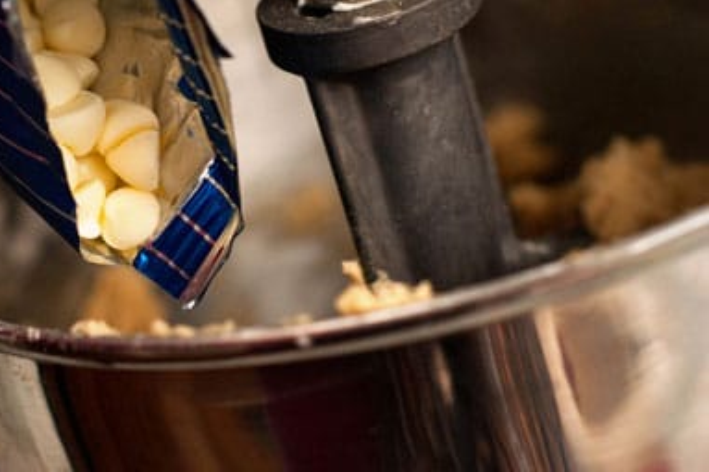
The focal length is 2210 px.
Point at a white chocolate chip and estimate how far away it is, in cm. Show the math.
Position in the image: (78, 123)
Edge pixels: (67, 145), (91, 91)
Apparent size = √((91 - 67)² + (145 - 91)²) = 59 px
Real size ≈ 1.0 cm
Distance from the camera = focal length × real size / apparent size = 2210 × 1.0 / 59 = 37.5 cm
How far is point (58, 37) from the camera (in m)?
0.39
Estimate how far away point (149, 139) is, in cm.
37.8
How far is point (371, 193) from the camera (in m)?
0.40
